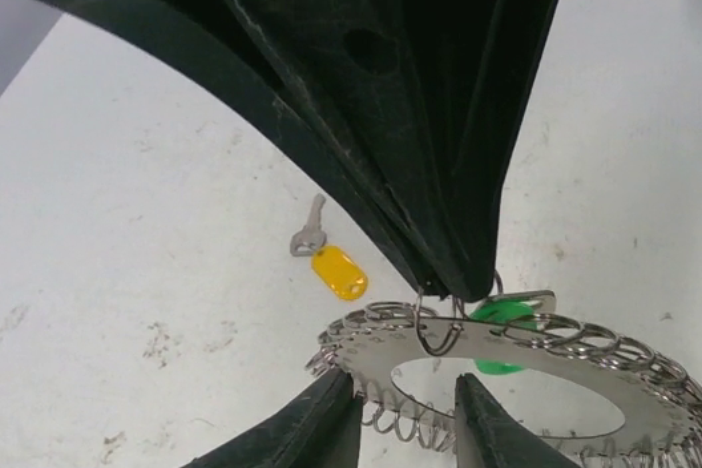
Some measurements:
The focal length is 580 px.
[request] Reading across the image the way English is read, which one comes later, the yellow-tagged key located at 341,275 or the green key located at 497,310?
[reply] the green key
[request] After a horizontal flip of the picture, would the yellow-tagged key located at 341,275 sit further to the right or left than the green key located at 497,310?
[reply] right
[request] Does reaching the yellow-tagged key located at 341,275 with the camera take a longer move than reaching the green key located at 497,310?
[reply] yes
